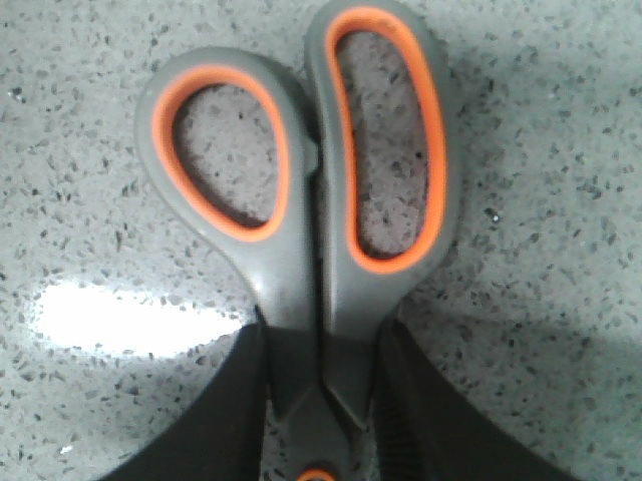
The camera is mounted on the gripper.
The estimated depth of the spot at pixel (x=167, y=417) from the camera is 12.7 centimetres.
Measured from the camera, the spot at pixel (x=480, y=345) is 12.8 centimetres away.
The actual distance between the spot at pixel (x=480, y=345) and the spot at pixel (x=593, y=97) is close to 7.1 centimetres.
The depth at the spot at pixel (x=144, y=252) is 12.8 centimetres.
